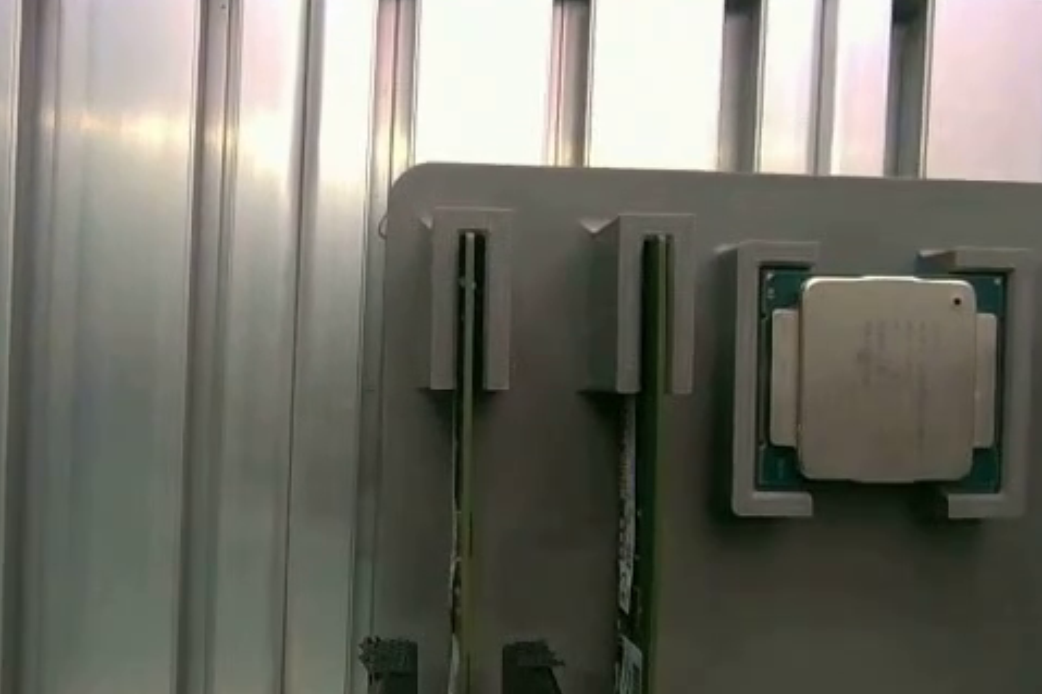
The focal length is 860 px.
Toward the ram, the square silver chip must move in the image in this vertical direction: down.
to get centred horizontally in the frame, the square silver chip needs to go left.
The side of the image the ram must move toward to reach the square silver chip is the right.
